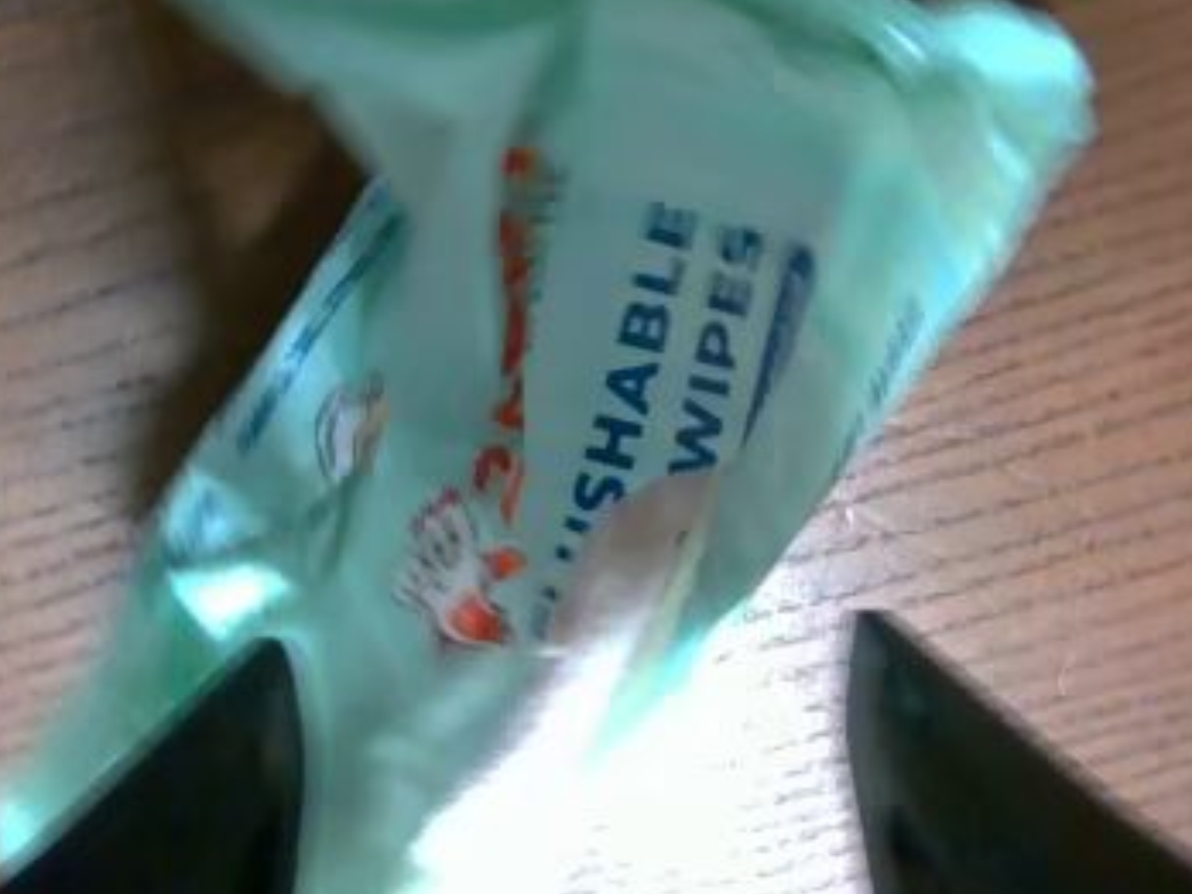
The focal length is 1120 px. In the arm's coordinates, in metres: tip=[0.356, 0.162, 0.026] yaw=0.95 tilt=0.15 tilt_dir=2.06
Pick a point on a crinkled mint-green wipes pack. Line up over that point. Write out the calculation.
Crinkled mint-green wipes pack: at (717, 152)
Going straight down, the gripper lands at: (542, 728)
Offset right in the image ~ 0.013 m
Offset up in the image ~ 0.049 m
Image right, in the arm's axes = (cos(yaw), sin(yaw)) = (cos(0.95), sin(0.95)) = (0.582, 0.813)
Image up, in the arm's axes = (-sin(yaw), cos(yaw)) = (-0.813, 0.582)
Move = offset right * image right + offset up * image up = 0.013 * (0.582, 0.813) + 0.049 * (-0.813, 0.582) = (-0.032, 0.039) m
Target = tip + move = (0.356, 0.162) + (-0.032, 0.039) = (0.324, 0.201) m
Distance to move = sqrt((-0.032)**2 + 0.039**2) = 0.050 m
Lined up before the move (within 0.02 m)? 0.050 >= 0.02, so no
